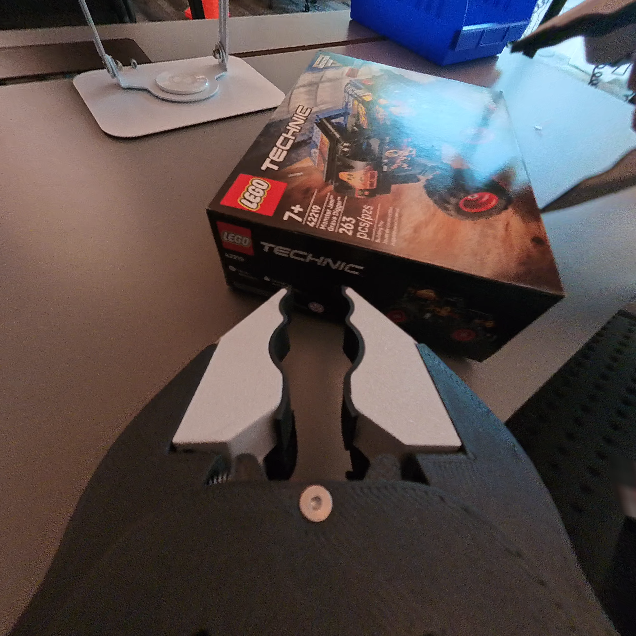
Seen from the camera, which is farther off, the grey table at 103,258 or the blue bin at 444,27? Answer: That would be the blue bin.
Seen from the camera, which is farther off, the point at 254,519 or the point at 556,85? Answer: That would be the point at 556,85.
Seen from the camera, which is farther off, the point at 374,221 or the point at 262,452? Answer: That would be the point at 374,221.
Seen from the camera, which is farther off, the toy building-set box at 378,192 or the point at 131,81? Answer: That would be the point at 131,81.
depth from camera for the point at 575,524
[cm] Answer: Estimated at 15.7 cm.
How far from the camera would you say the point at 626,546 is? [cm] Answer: Maybe 15.5 cm.
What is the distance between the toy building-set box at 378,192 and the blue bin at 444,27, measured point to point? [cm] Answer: Straight line: 52.3 cm.
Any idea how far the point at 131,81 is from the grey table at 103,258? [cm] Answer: Somewhere around 28.5 cm.
